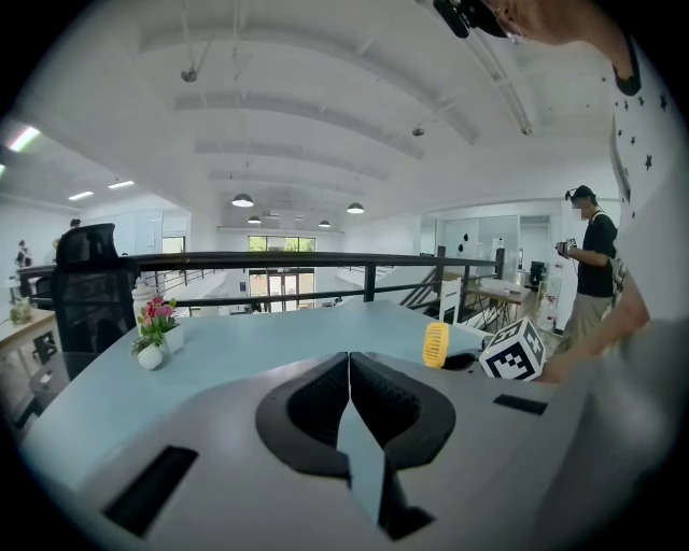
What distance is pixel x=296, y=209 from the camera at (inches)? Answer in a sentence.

Pixel x=296, y=209 is at a depth of 231.0in.

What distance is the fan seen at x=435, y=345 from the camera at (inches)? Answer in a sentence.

The fan seen at x=435, y=345 is at a depth of 10.1in.

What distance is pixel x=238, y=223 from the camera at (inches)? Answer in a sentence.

Pixel x=238, y=223 is at a depth of 210.8in.

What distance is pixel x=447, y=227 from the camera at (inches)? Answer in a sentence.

Pixel x=447, y=227 is at a depth of 188.3in.

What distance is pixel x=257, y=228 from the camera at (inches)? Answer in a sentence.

Pixel x=257, y=228 is at a depth of 218.1in.

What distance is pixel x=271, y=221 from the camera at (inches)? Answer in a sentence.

Pixel x=271, y=221 is at a depth of 225.4in.

